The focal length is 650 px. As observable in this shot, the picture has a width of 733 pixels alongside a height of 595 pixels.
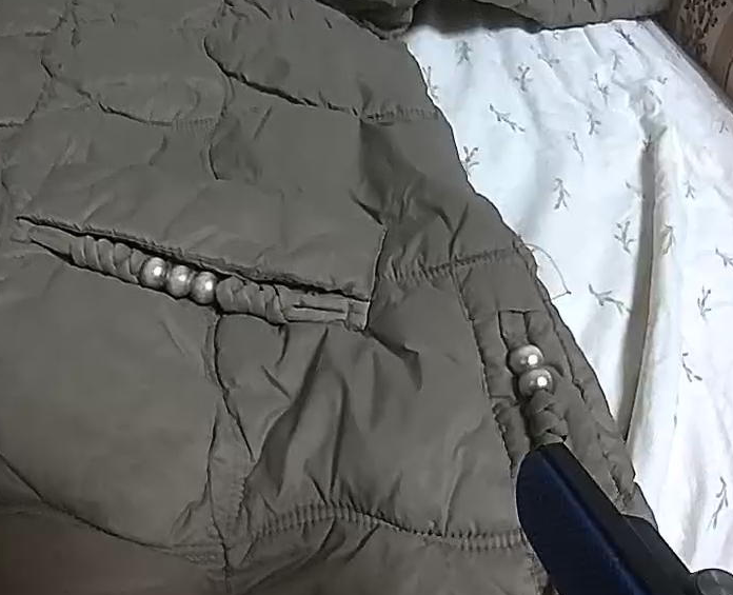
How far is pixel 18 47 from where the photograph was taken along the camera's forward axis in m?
0.305

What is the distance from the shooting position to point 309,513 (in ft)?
0.616

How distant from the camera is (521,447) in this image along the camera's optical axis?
196 millimetres

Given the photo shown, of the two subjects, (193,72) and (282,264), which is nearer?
(282,264)

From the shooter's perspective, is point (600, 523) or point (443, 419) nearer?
point (600, 523)

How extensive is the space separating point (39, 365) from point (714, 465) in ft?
0.940

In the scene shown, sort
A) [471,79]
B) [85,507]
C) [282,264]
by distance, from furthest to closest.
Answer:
1. [471,79]
2. [282,264]
3. [85,507]

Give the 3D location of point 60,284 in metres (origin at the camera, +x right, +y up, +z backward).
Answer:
(-0.107, 0.004, -0.209)

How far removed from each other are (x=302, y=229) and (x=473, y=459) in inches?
4.30

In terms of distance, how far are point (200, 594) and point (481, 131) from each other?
0.991ft

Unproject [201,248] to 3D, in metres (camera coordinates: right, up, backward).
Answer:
(-0.059, 0.018, -0.227)

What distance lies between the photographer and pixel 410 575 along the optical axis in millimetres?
172

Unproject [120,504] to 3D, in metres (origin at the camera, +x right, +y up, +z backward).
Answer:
(-0.071, -0.063, -0.175)

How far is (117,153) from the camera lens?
0.264 metres

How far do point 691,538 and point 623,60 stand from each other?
0.381 metres

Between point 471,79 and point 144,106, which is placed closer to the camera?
point 144,106

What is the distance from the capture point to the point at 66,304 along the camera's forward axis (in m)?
0.205

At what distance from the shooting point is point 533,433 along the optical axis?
7.83 inches

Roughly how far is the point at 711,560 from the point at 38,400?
27.6 cm

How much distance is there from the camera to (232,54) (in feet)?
1.075

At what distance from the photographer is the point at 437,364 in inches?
8.27

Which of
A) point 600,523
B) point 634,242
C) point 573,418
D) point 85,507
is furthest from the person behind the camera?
point 634,242

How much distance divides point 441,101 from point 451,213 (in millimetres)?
164
